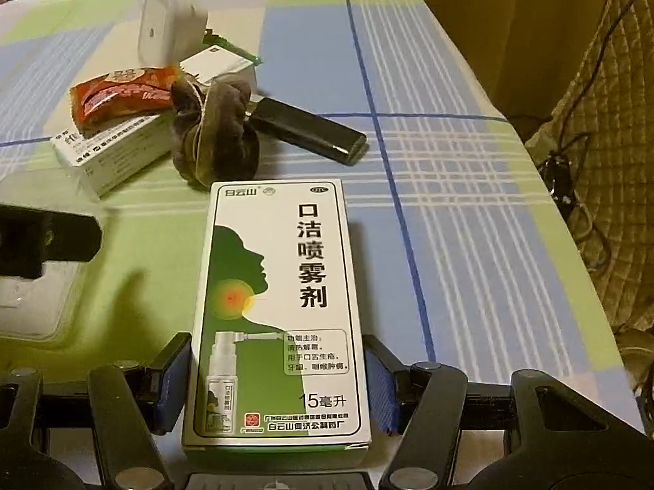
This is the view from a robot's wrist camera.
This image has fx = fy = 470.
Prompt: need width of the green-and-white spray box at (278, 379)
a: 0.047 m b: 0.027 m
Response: a

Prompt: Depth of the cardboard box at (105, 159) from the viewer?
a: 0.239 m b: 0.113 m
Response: a

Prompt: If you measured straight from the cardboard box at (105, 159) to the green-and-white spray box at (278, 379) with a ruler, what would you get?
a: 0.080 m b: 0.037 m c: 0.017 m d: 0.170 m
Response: d

